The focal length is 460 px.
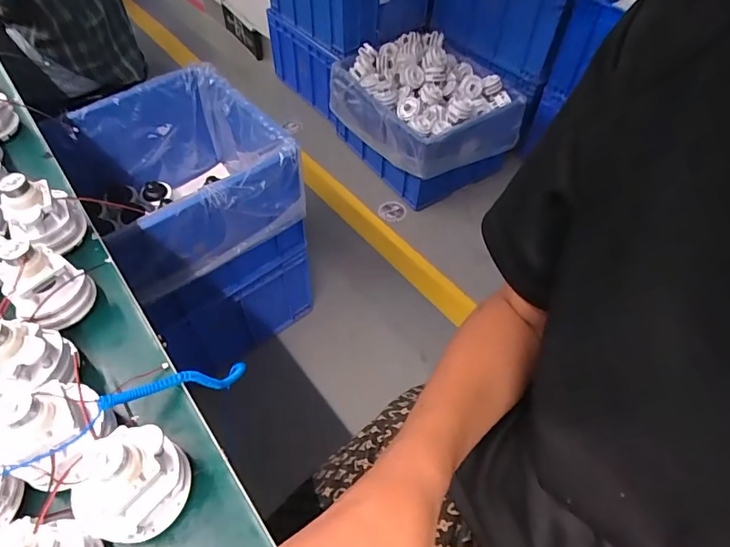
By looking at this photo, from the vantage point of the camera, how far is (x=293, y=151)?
882 mm

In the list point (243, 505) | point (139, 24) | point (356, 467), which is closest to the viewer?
point (243, 505)

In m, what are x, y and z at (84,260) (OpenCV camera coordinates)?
(-0.300, -0.014, 0.468)

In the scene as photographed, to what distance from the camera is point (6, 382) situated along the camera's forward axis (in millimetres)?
334

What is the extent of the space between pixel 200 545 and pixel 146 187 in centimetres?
92.0

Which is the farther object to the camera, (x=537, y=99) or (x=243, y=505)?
(x=537, y=99)

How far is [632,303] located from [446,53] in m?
1.624

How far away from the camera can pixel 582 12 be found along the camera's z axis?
1.378 meters

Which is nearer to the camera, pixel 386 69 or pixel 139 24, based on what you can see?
pixel 386 69

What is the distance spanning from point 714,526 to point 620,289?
0.127 meters

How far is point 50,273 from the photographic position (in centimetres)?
38.1

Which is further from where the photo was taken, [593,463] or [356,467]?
[356,467]

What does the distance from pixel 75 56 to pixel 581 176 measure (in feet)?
4.014

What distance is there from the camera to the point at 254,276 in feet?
3.428

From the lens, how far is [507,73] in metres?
1.653

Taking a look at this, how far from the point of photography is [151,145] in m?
1.053

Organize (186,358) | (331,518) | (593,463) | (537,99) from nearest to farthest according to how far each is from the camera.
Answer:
(331,518), (593,463), (186,358), (537,99)

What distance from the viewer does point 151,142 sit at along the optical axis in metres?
1.043

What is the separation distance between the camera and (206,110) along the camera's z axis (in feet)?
3.659

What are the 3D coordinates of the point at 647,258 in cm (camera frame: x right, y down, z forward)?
(14.8, -0.8, 25.2)

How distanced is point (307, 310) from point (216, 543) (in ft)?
3.372

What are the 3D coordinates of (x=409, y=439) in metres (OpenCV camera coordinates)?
(0.026, 0.101, 0.281)

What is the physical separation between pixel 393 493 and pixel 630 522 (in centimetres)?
14.7
